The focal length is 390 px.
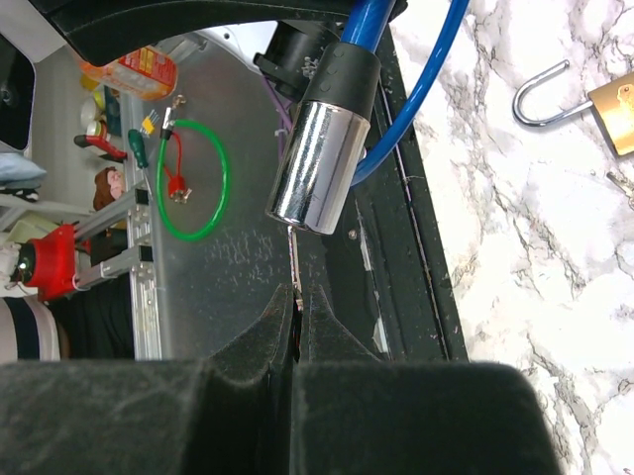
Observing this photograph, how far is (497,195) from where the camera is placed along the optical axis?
1.301 feet

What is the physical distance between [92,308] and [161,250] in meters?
0.369

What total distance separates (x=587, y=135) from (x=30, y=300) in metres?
1.103

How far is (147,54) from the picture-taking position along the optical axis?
0.683m

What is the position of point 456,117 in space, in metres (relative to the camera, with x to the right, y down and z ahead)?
(0.151, -0.136, 0.429)

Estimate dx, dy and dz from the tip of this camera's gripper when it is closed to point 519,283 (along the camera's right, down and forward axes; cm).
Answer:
(20.1, 2.3, 22.9)

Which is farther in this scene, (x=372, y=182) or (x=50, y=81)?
(x=50, y=81)

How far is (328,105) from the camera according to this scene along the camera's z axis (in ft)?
0.387

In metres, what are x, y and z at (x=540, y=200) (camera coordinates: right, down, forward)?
(0.214, -0.038, 0.374)

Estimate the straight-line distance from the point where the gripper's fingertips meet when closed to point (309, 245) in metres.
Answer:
0.378

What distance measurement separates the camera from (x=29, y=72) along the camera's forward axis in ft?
0.515

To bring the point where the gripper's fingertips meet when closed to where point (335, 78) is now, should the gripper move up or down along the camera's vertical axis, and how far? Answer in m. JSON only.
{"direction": "up", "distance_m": 0.069}

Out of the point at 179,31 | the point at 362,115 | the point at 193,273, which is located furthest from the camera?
the point at 193,273

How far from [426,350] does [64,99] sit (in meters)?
2.764

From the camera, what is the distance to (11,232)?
1762 mm

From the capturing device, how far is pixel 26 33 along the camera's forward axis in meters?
0.148

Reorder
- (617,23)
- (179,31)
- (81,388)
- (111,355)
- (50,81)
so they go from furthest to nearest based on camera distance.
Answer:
(50,81), (111,355), (617,23), (179,31), (81,388)

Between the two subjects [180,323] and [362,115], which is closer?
[362,115]

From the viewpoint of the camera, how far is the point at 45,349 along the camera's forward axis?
822 millimetres

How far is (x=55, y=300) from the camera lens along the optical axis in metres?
0.926

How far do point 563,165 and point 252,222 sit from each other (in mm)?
406

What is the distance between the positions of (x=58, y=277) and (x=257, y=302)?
22.40 inches

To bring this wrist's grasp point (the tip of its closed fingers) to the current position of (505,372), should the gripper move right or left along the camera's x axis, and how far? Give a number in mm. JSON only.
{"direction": "right", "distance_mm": 22}

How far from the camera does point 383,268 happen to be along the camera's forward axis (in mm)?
462

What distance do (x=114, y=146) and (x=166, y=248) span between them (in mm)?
274

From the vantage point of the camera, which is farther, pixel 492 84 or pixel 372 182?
pixel 372 182

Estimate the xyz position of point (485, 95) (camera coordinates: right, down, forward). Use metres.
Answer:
(0.178, -0.154, 0.412)
